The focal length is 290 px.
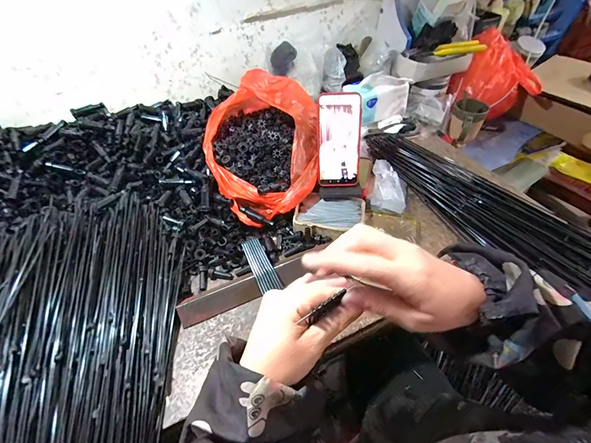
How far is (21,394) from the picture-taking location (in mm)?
328

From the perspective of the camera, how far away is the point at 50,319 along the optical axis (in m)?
0.384

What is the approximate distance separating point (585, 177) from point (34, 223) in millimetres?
1988

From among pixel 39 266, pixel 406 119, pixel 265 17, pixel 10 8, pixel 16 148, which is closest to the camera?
pixel 39 266

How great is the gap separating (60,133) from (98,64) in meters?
0.170

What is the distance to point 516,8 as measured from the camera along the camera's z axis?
0.957 metres

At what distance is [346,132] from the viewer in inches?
20.60

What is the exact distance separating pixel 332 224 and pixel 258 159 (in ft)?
0.625

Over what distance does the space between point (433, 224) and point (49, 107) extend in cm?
84.6

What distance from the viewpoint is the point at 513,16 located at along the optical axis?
3.126ft

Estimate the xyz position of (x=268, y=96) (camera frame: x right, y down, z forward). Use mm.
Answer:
(-50, -232, 537)

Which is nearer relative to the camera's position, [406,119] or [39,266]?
[39,266]

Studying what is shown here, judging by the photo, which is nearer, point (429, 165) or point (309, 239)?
point (309, 239)

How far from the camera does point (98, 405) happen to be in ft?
1.147

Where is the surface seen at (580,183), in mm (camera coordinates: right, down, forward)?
(1226, -165, 1243)

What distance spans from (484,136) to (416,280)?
873 mm

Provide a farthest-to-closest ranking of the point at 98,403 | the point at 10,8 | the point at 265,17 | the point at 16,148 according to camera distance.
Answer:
the point at 265,17
the point at 16,148
the point at 10,8
the point at 98,403

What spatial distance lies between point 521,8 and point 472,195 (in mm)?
859

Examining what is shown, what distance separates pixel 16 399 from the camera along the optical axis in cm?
32.6

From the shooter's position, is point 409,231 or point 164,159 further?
point 164,159

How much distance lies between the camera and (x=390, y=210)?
0.569 metres

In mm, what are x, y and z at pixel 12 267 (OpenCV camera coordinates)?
(-407, 66, 415)

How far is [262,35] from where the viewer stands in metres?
0.721
